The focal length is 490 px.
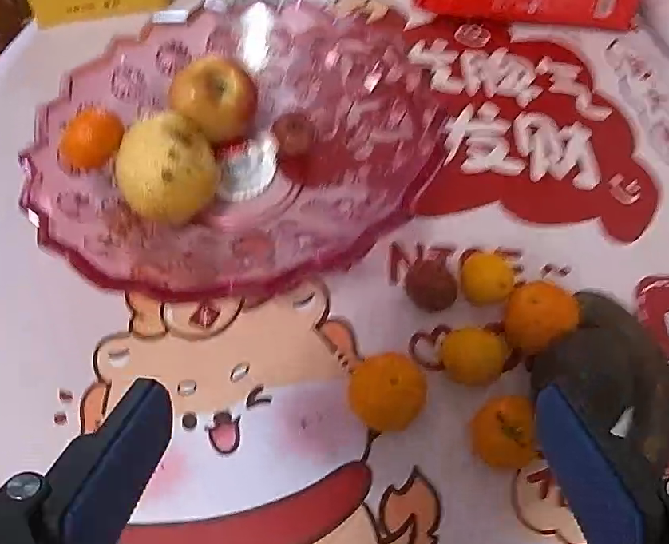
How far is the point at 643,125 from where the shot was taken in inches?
15.43

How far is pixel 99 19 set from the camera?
0.466 metres

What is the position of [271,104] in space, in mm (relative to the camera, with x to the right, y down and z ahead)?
(-50, -131, 369)

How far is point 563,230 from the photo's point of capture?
0.326 meters

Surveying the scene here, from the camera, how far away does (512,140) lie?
0.370 m

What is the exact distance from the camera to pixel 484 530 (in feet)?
0.747

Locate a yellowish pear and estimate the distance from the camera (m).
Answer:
(164,166), 0.267 m

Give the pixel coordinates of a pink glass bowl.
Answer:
(95, 261)

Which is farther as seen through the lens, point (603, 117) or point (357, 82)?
point (603, 117)

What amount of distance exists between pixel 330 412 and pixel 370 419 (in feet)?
0.102

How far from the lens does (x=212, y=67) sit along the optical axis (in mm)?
311

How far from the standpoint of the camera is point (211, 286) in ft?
0.728

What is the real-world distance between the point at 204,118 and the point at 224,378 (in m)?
0.170

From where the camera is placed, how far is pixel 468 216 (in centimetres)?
33.0

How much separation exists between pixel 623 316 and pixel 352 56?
26.2 cm

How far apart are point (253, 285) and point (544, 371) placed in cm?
14.7

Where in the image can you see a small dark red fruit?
[430, 287]

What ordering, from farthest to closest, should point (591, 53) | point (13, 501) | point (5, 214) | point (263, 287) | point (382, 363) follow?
point (591, 53) → point (5, 214) → point (382, 363) → point (263, 287) → point (13, 501)

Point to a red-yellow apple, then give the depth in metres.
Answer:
(211,101), 0.311 metres

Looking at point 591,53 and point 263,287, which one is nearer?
point 263,287

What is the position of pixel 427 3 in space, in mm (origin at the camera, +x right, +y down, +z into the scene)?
(96, -278, 451)
